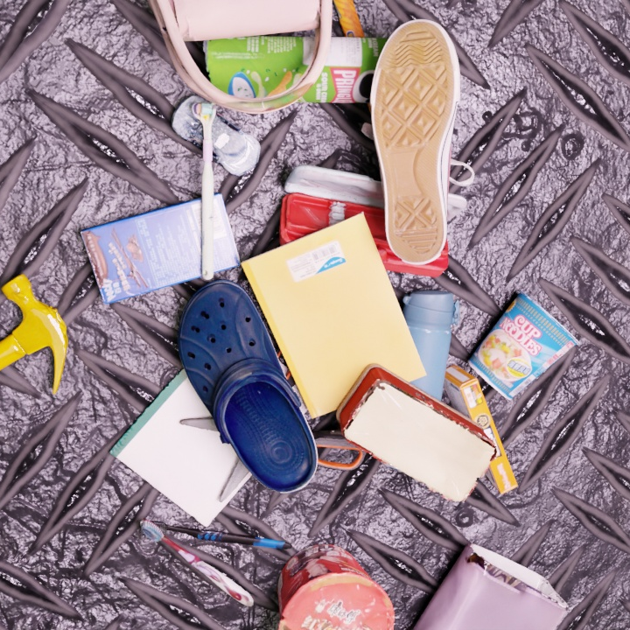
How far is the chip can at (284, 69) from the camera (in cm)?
85.7
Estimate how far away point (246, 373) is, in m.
0.837
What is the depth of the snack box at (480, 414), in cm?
99.1
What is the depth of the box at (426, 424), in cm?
90.1
